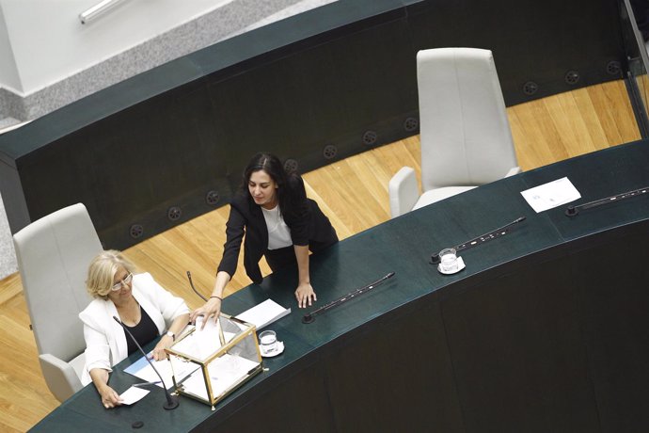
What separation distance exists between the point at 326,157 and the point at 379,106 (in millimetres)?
414

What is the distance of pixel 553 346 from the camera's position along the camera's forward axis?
8.67 m

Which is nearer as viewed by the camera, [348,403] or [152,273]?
[348,403]

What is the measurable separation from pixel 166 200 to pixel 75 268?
2432mm

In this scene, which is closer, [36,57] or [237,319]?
[237,319]

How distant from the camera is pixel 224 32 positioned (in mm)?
14655

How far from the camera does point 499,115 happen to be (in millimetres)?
10372

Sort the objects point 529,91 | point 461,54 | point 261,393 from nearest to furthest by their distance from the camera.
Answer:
point 261,393, point 461,54, point 529,91

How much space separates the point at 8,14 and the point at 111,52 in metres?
1.13

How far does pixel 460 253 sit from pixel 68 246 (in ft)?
5.78

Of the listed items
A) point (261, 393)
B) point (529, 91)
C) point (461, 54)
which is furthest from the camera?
point (529, 91)

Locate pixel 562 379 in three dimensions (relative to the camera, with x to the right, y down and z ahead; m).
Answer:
(0.95, 0.65, 8.77)

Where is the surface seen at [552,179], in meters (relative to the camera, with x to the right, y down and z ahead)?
(0.95, -0.15, 9.18)

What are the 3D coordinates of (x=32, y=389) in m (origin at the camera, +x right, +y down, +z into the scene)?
(-1.38, 0.81, 10.41)

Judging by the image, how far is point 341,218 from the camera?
39.0 feet

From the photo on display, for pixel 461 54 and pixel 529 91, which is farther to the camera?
pixel 529 91

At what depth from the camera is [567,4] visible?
1249cm

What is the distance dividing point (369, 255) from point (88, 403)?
4.92ft

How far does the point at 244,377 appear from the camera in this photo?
25.2 feet

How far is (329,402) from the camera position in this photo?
815 centimetres

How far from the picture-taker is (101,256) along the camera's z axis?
8.29m

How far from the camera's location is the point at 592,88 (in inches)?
510

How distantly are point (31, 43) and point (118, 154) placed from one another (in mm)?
2121
